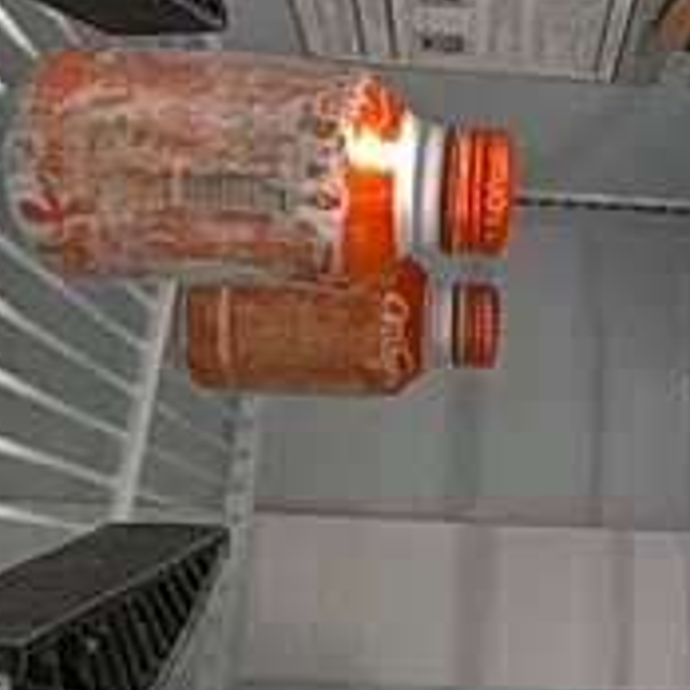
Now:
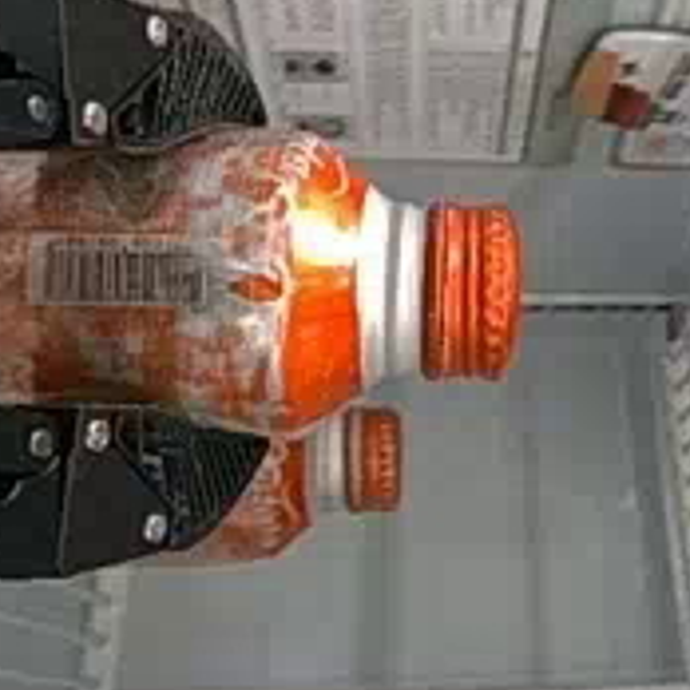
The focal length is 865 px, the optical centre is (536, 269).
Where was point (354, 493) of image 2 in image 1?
[460, 350]
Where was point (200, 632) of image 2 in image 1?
[319, 457]
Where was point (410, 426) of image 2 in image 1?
[505, 300]
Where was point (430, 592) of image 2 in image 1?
[508, 443]
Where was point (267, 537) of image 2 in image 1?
[390, 378]
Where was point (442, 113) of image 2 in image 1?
[547, 37]
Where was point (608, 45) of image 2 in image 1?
out of view
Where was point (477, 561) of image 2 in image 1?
[549, 420]
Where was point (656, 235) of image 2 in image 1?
out of view
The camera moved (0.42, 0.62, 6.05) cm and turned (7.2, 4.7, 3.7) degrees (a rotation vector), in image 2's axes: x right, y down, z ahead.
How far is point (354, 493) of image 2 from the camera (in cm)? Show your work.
In image 1: (460, 350)
Lens distortion: small
Without the rotation = (460, 350) rotated by (-7.2, -4.7, -3.7) degrees = (395, 470)
Parallax in x = 395 - 354 = 41 px
Pixels from centre = 395 - 536 = -141 px
Depth = (focal length * move right - pixels from centre * move ahead) / parallax = (865 * 0.42 - (-141) * 6.05) / 41 = (363.3 - (-853.05)) / 41 = 1216.35 / 41 = 29.7 cm
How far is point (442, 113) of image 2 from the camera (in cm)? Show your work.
In image 1: (547, 37)
Lens distortion: small
Without the rotation = (547, 37) rotated by (-7.2, -4.7, -3.7) degrees = (465, 152)
Parallax in y = 152 - 113 = 39 px
Pixels from centre = 152 - 269 = -117 px
Depth = (focal length * move down - pixels from centre * move ahead) / parallax = (865 * 0.62 - (-117) * 6.05) / 39 = (536.3 - (-707.85)) / 39 = 1244.15 / 39 = 31.9 cm
